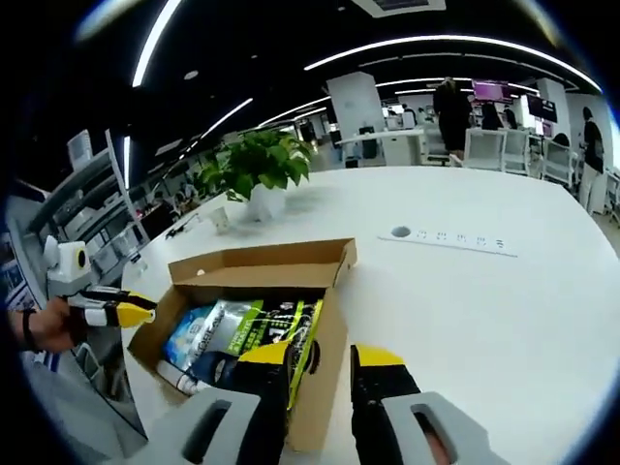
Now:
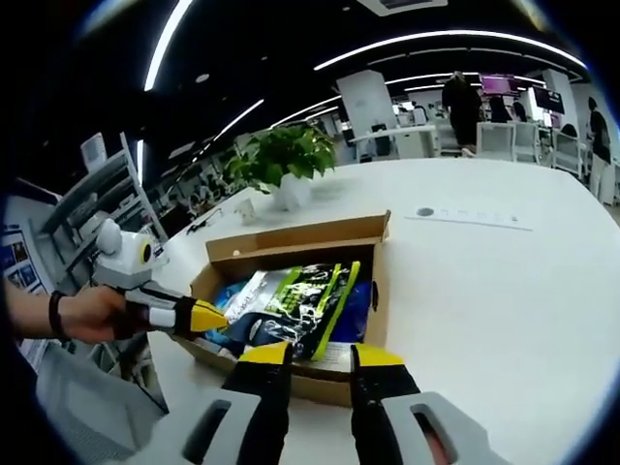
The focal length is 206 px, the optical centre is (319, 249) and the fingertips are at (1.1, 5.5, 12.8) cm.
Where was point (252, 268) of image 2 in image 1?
[214, 294]
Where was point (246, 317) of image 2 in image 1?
[209, 355]
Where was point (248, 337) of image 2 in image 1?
[214, 378]
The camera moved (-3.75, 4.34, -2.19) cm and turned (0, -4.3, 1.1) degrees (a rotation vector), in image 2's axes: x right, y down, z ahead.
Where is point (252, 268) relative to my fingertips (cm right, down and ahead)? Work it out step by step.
In image 1: (214, 294)
Lens distortion: too large to triangulate
Depth by eye ≈ 30.5 cm
Right of the camera ≈ -10.4 cm
Down from the camera ≈ 3.1 cm
Offset = (right, down, depth) - fingertips = (-10.4, 3.1, 30.5) - (1.1, 5.5, 12.8) = (-11.5, -2.4, 17.7) cm
Between the fingers? no
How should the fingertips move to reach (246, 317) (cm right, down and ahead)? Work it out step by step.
In image 1: (209, 355)
Lens distortion: too large to triangulate
Depth by eye ≈ 21.2 cm
Right of the camera ≈ -8.2 cm
Down from the camera ≈ 7.7 cm
Offset = (right, down, depth) - fingertips = (-8.2, 7.7, 21.2) - (1.1, 5.5, 12.8) = (-9.3, 2.2, 8.4) cm
Between the fingers? no
